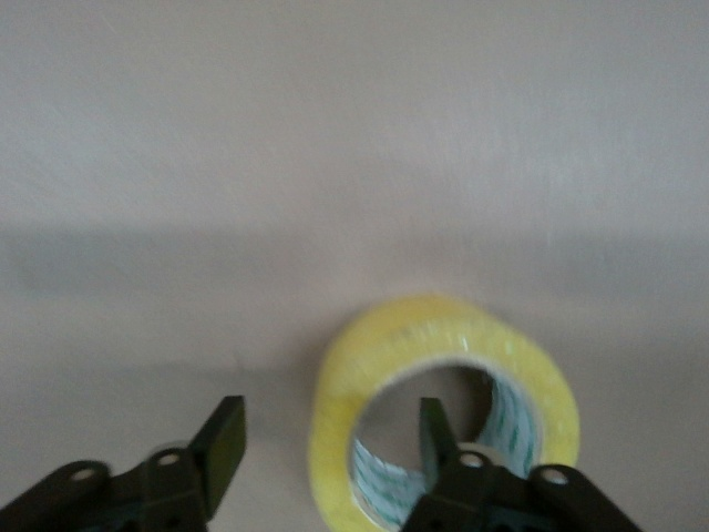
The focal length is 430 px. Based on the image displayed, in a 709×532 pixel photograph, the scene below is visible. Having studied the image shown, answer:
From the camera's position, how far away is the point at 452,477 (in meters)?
0.105

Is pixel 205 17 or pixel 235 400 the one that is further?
pixel 205 17

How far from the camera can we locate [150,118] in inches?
7.41

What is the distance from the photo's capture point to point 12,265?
193mm

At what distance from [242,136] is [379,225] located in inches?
2.89

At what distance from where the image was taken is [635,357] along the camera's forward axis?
0.215m

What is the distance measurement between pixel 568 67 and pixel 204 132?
16.7 cm

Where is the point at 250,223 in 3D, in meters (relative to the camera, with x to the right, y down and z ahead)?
(-0.049, -0.022, 0.197)

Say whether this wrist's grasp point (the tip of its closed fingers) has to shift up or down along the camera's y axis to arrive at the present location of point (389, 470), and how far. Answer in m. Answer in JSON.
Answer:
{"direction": "down", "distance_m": 0.037}

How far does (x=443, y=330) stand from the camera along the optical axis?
0.164 m

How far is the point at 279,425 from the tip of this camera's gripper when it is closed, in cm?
5.6

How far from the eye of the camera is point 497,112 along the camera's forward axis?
195mm

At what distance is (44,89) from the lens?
0.604 feet

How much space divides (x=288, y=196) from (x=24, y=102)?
0.120 m

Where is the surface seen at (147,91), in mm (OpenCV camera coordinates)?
(-92, -79, 187)

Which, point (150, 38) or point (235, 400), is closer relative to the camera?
point (235, 400)

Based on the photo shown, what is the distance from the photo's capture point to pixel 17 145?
18.7 cm

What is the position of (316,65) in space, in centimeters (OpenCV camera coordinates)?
(-1.8, -9.0, 18.9)

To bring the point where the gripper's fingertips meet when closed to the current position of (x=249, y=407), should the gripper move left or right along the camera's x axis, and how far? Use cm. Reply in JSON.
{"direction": "left", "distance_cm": 4.2}

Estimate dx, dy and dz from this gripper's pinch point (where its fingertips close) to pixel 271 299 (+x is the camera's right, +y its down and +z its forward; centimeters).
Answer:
(-3.0, -4.9, 3.8)

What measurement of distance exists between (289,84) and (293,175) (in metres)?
0.040

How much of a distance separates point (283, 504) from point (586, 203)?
21.1 cm

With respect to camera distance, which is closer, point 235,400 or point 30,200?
point 235,400

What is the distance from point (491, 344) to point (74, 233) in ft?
0.616

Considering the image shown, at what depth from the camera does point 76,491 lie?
98 millimetres
